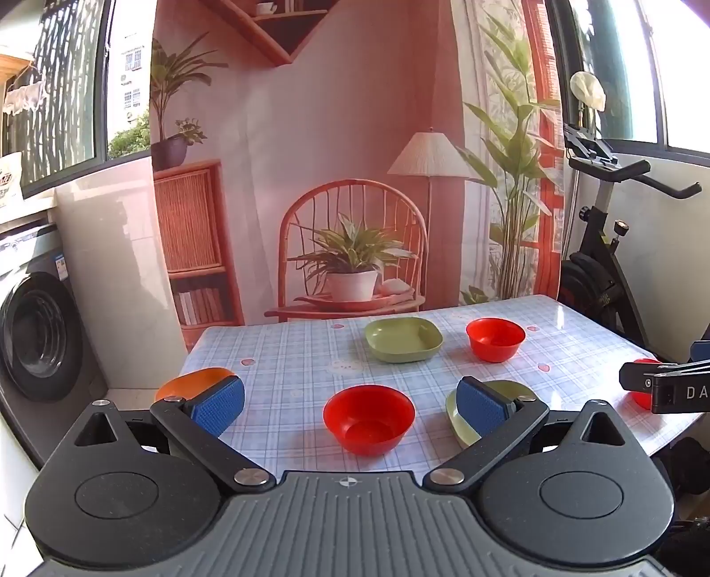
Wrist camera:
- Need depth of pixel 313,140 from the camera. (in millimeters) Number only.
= 780
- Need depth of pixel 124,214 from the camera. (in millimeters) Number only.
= 1052
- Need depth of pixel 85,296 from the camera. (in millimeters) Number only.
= 1136
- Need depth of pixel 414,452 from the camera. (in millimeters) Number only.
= 403
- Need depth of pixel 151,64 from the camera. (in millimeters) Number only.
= 628
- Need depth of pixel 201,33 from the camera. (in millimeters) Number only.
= 617
